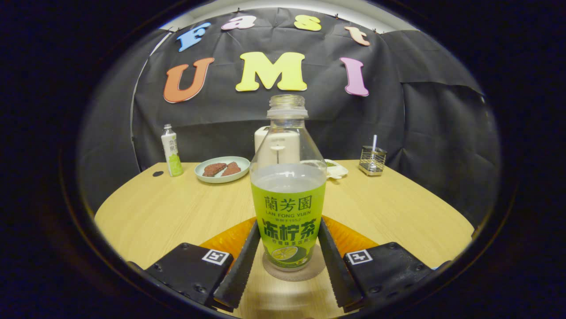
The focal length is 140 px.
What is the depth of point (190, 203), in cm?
28.0
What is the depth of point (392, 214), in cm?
23.1
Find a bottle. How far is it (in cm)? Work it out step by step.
Location: (288, 166)
Endpoints: (251, 181), (325, 184)
Apparent size = sqrt((325 - 251)^2 + (184 - 181)^2) = 74 px
Actual size: about 5.3 cm
Distance from the camera = focal length * actual size / apparent size = 140 * 5.3 / 74 = 10.0 cm
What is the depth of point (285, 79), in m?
0.573
